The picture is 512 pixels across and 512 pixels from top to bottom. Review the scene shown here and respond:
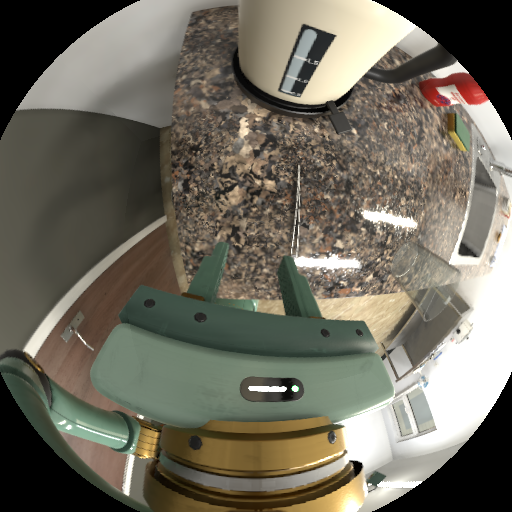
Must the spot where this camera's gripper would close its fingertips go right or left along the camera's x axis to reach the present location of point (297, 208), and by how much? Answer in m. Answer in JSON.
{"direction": "right", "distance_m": 0.065}

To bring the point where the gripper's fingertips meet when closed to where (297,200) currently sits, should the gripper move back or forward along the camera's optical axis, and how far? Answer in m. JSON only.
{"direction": "forward", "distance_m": 0.090}

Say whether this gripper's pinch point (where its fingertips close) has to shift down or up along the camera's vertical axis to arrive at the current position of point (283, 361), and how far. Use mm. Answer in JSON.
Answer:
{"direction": "down", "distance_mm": 32}

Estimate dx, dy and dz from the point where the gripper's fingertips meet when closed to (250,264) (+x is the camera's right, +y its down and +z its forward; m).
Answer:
(-0.008, 0.013, 0.145)

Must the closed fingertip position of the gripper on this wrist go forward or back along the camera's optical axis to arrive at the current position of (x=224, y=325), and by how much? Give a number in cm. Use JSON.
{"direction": "back", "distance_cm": 9.7}

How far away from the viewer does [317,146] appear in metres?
0.201

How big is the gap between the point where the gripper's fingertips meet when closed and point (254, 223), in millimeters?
121

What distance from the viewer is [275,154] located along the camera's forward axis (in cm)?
21.0

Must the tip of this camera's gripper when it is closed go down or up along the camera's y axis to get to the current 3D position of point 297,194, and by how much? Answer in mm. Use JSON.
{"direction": "up", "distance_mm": 91}

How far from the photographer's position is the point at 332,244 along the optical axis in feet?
0.911

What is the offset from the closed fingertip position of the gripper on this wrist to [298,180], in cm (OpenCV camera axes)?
(6.2, -11.0, 6.7)

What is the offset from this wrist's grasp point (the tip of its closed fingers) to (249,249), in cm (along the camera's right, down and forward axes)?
(-0.9, -1.3, 13.1)

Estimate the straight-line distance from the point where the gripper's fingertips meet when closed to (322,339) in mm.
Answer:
103

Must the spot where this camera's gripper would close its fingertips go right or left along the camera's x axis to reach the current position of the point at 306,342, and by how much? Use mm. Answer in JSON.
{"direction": "right", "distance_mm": 21}

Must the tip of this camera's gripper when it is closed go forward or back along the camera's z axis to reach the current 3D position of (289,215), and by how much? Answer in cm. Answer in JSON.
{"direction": "forward", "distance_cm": 10.2}

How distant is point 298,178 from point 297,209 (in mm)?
49

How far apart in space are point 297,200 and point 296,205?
0.039 ft

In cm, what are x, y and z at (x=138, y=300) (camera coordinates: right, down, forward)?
(-4.5, 1.7, 5.2)

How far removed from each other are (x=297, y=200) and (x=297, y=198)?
0.011m

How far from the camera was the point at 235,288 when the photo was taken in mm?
325
